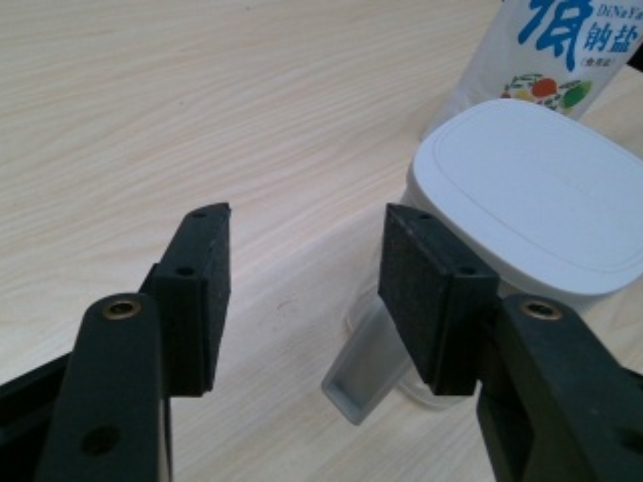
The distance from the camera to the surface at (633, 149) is 0.396 m.
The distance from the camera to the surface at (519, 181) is 0.145 m.
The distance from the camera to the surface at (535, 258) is 0.126 m.
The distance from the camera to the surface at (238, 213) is 0.264 m.
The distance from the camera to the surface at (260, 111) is 0.333 m.
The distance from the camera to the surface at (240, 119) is 0.322 m.
